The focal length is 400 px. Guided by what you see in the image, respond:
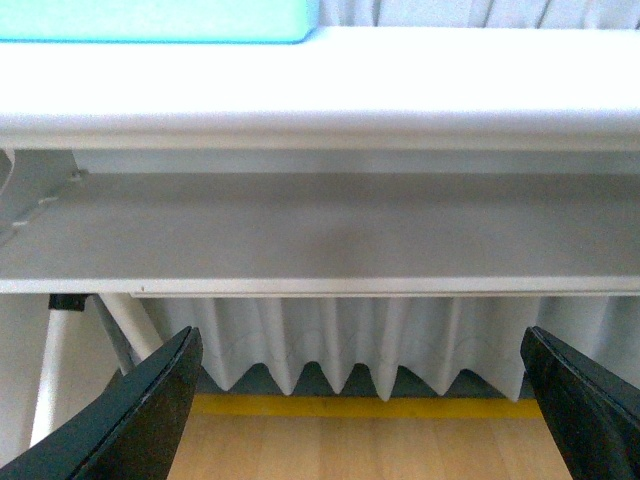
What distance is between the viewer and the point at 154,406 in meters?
0.077

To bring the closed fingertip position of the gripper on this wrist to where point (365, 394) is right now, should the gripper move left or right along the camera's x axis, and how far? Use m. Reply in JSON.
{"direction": "right", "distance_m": 0.089}

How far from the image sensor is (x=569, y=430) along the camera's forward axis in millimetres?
83

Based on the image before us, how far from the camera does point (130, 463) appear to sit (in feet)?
0.231

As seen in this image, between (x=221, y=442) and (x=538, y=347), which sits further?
(x=221, y=442)

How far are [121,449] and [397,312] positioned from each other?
72.8 centimetres

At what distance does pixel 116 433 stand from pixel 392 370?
2.681 feet

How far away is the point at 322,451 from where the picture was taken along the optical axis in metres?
0.778

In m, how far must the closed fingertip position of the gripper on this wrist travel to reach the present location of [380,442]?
0.788

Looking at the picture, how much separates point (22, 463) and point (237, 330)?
0.805 m

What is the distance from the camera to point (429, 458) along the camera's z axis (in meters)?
0.765

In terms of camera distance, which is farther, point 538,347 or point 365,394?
point 365,394

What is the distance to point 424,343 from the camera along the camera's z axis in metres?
0.857

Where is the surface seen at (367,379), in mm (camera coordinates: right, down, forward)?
(104, 291, 867)

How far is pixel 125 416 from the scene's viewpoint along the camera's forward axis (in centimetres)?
6.9

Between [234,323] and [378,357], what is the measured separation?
1.024 feet

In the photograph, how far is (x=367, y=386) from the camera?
86.2 cm

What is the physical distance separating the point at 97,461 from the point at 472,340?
87.5cm

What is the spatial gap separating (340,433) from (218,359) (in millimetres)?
290

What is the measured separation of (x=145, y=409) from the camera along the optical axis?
0.241 feet

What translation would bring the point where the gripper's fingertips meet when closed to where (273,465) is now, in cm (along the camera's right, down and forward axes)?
(-9.7, 39.9, 65.8)

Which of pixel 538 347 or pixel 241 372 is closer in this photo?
pixel 538 347

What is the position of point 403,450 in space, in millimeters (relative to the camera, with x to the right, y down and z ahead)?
(164, 401, 777)

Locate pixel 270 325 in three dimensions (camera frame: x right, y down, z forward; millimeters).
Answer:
(-99, 161, 807)
